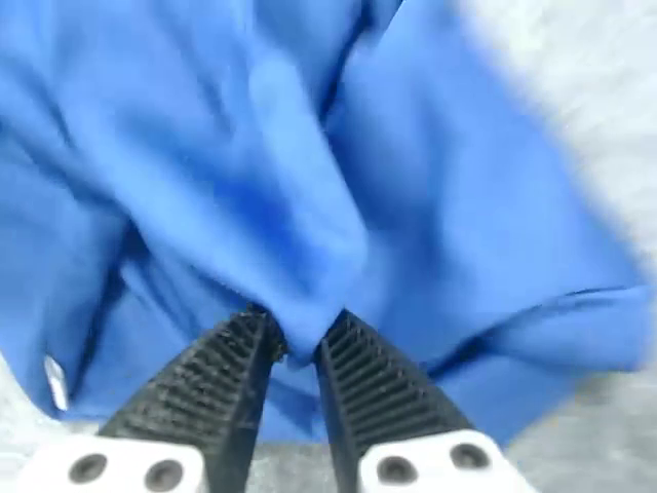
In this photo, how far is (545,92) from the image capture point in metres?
0.170

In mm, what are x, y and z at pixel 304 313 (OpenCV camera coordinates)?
(-5, 19, 123)

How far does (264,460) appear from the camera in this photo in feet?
0.587

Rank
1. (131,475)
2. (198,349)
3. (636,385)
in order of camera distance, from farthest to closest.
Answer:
1. (636,385)
2. (198,349)
3. (131,475)

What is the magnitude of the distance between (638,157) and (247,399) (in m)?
0.158

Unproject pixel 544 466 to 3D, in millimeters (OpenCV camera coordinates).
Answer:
(79, 81, 167)

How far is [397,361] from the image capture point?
4.08 inches

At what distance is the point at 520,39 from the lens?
0.172 metres

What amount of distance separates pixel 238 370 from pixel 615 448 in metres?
0.144

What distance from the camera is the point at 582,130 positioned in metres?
0.168

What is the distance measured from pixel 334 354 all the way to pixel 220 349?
0.087 feet

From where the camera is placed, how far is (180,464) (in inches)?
2.89

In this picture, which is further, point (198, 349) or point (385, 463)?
point (198, 349)

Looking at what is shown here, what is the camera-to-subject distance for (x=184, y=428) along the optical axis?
3.31 inches

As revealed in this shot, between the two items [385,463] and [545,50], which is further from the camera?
[545,50]

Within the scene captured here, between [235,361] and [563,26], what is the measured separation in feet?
0.537

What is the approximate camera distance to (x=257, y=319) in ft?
0.388

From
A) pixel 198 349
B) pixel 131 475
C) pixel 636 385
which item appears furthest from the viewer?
pixel 636 385

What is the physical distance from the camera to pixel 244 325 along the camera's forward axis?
0.115 m

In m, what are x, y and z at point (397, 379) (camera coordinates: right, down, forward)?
(0.016, 0.029, 0.098)

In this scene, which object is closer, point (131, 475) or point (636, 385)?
point (131, 475)

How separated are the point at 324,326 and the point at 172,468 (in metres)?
0.055
